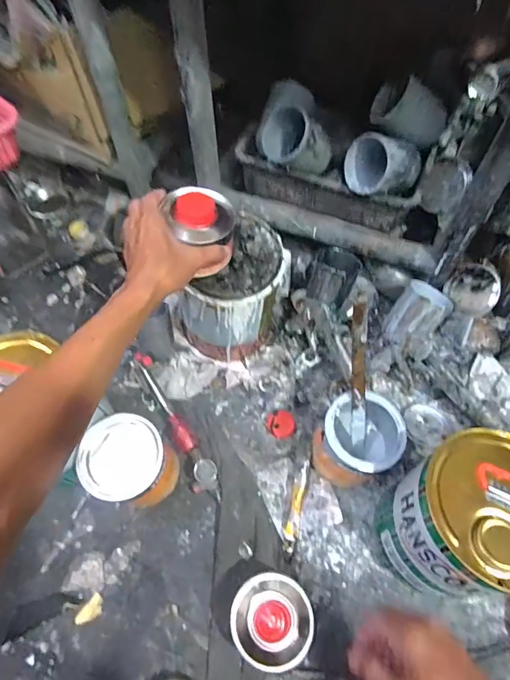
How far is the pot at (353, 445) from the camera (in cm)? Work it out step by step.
Edges: (350, 392), (350, 487)
Actual span ≈ 14.1 cm
Span in the image = 487 - 392 = 95 px
Focal length ≈ 410 px
Distance from the camera = focal length · actual span / span in the image = 410 · 14.1 / 95 = 60.9 cm
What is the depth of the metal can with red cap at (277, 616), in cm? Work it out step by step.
Edges: (272, 571), (273, 674)
Actual span ≈ 13.1 cm
Span in the image = √((273 - 272)² + (674 - 571)²) = 103 px
Distance from the camera = focal length · actual span / span in the image = 410 · 13.1 / 103 = 52.1 cm
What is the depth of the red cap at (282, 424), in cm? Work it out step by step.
Edges: (265, 424), (296, 424)
Actual span ≈ 5.2 cm
Span in the image = 296 - 265 = 31 px
Distance from the camera = focal length · actual span / span in the image = 410 · 5.2 / 31 = 68.8 cm
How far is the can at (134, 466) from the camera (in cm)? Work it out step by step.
Edges: (74, 464), (180, 464)
Actual span ≈ 15.3 cm
Span in the image = 180 - 74 = 106 px
Distance from the camera = focal length · actual span / span in the image = 410 · 15.3 / 106 = 59.2 cm
